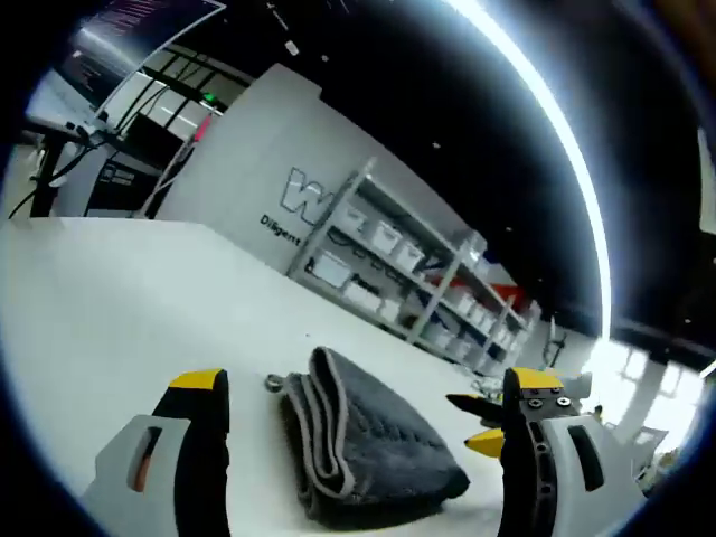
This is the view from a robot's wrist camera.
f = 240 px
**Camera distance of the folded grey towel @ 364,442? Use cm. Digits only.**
15

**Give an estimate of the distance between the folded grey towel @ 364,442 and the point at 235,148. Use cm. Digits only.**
280

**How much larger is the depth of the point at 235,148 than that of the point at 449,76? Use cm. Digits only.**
64

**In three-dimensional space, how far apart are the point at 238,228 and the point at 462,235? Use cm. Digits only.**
281

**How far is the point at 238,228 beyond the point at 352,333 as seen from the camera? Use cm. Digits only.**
160

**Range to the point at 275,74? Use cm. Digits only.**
202

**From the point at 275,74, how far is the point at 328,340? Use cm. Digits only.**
307

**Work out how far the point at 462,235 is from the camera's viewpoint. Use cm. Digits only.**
302

